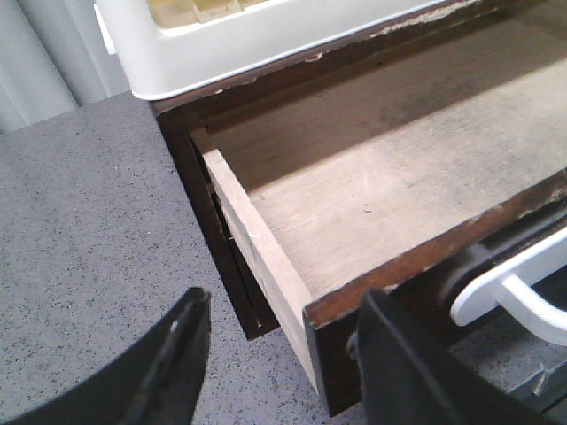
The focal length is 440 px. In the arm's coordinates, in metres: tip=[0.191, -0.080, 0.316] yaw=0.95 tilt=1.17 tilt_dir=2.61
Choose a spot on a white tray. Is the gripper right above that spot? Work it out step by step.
White tray: pixel (267, 40)
Where the gripper would land: below the picture
Gap right in the picture ≈ -0.007 m
Gap up in the picture ≈ 0.147 m
Picture right, in the arm's axes = (cos(yaw), sin(yaw)) = (cos(0.95), sin(0.95)) = (0.582, 0.813)
Picture up, in the arm's axes = (-sin(yaw), cos(yaw)) = (-0.813, 0.582)
Move = gap right × picture right + gap up × picture up = -0.007 × (0.582, 0.813) + 0.147 × (-0.813, 0.582) = (-0.124, 0.080) m
Goal = tip + move = (0.191, -0.080) + (-0.124, 0.080) = (0.067, 0.000) m
Distance to move = √((-0.124)² + 0.080²) = 0.148 m
Lined up (within 0.02 m)? 0.148 ≥ 0.02, so no
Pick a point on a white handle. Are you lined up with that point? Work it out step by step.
White handle: pixel (514, 283)
Where the gripper would land: below the picture
Gap right in the picture ≈ 0.079 m
Gap up in the picture ≈ 0.034 m
Picture right, in the arm's axes = (cos(yaw), sin(yaw)) = (cos(0.95), sin(0.95)) = (0.582, 0.813)
Picture up, in the arm's axes = (-sin(yaw), cos(yaw)) = (-0.813, 0.582)
Move = gap right × picture right + gap up × picture up = 0.079 × (0.582, 0.813) + 0.034 × (-0.813, 0.582) = (0.018, 0.084) m
Goal = tip + move = (0.191, -0.080) + (0.018, 0.084) = (0.209, 0.004) m
Distance to move = √(0.018² + 0.084²) = 0.086 m
Lined up (within 0.02 m)? 0.086 ≥ 0.02, so no
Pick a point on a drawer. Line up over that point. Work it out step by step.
Drawer: pixel (399, 196)
Where the gripper would land: below the picture
Gap right in the picture ≈ 0.056 m
Gap up in the picture ≈ 0.135 m
Picture right, in the arm's axes = (cos(yaw), sin(yaw)) = (cos(0.95), sin(0.95)) = (0.582, 0.813)
Picture up, in the arm's axes = (-sin(yaw), cos(yaw)) = (-0.813, 0.582)
Move = gap right × picture right + gap up × picture up = 0.056 × (0.582, 0.813) + 0.135 × (-0.813, 0.582) = (-0.077, 0.124) m
Goal = tip + move = (0.191, -0.080) + (-0.077, 0.124) = (0.114, 0.044) m
Distance to move = √((-0.077)² + 0.124²) = 0.146 m
Lined up already (within 0.02 m)? 0.146 ≥ 0.02, so no
